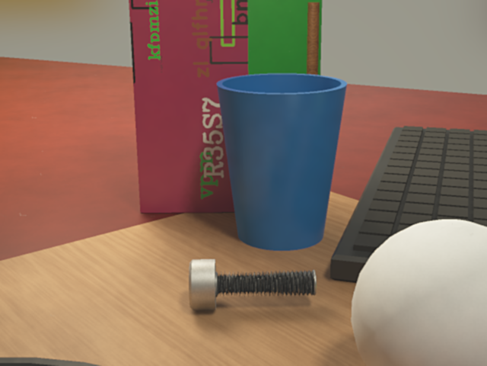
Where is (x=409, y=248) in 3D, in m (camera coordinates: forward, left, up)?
(0.232, -0.054, -0.021)

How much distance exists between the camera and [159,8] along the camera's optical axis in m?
0.415

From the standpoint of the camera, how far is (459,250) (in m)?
0.224

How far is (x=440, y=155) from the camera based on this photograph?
51.8 cm

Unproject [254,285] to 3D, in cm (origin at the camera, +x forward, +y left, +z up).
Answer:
(32.2, -0.5, -4.6)

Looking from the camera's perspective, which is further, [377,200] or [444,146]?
[444,146]

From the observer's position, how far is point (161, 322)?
0.314 meters

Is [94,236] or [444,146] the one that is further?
[444,146]

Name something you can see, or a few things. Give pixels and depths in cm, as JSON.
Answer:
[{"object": "bolt", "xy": [215, 284], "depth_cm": 31.9}]

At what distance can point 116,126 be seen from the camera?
27.48 inches

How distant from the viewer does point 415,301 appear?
0.220 meters

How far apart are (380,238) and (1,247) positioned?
0.688 feet

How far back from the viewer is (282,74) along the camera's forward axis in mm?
420

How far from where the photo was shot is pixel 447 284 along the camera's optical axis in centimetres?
21.8

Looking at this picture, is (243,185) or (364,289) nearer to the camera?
(364,289)

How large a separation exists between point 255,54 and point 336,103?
136.6 cm

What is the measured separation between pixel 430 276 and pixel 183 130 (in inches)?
9.56

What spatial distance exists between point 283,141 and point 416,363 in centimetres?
16.8
